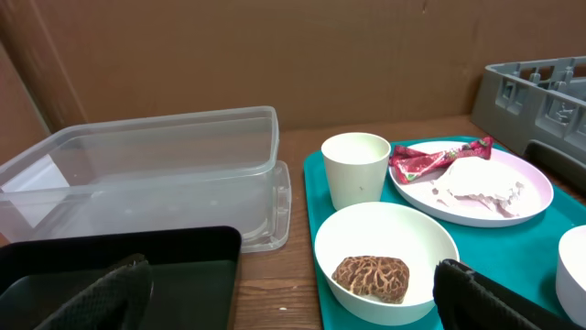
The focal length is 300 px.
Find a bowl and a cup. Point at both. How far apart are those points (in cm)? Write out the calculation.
Bowl: at (385, 261), depth ≈ 26.0 cm
Cup: at (356, 169), depth ≈ 30.7 cm
Gap across the image ≈ 8.2 cm
Depth gap = 30.7 − 26.0 = 4.7 cm
Straight-line distance = √(gap across the image² + depth gap²) = √(8.2² + 4.7²) = 9.5 cm
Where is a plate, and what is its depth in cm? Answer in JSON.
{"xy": [529, 180], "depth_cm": 36.8}
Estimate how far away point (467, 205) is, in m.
0.343
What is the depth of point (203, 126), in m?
0.437
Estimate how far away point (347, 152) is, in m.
0.356
